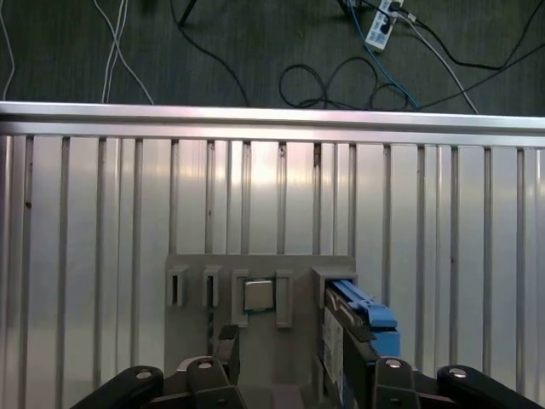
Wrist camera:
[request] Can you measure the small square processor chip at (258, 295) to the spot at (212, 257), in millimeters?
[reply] Estimated: 64 millimeters.
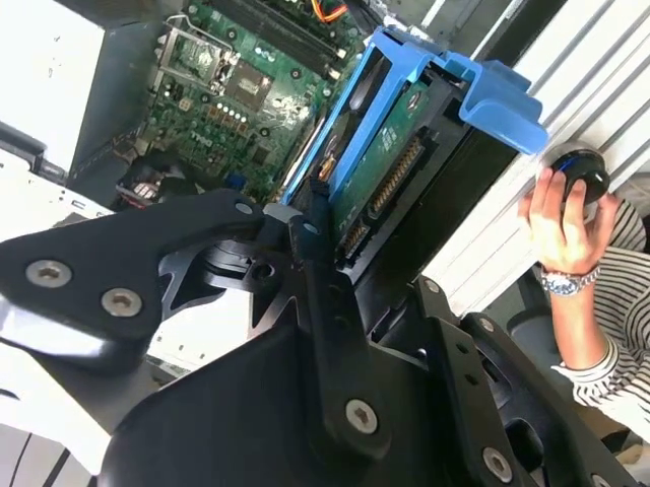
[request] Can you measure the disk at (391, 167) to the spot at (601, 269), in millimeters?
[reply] Estimated: 838 millimeters.
